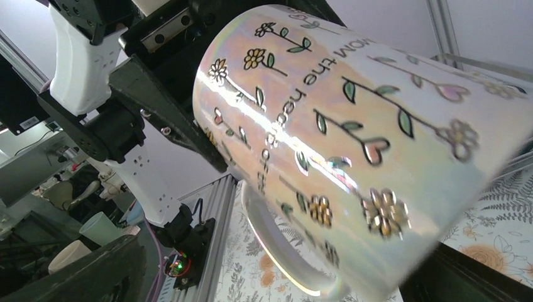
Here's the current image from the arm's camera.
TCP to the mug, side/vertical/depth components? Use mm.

26 right, then 43 up, then 1 back

